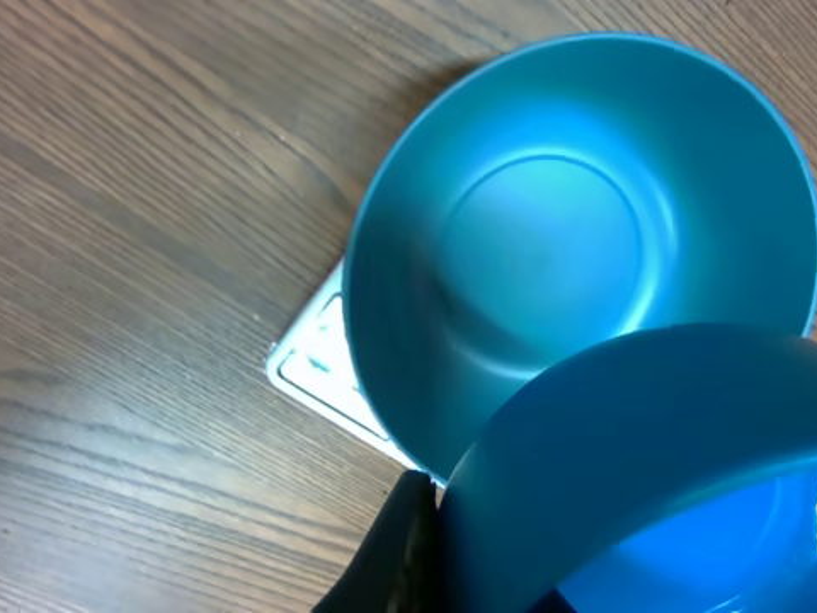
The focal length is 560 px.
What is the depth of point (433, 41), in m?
0.25
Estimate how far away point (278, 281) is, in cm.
27.0
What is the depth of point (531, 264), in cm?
24.7
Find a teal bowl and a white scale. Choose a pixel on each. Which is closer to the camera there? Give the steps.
Teal bowl: pixel (589, 211), depth ≈ 24.1 cm
White scale: pixel (310, 368), depth ≈ 26.8 cm
Compare the depths: 24.1 < 26.8
Closer: teal bowl
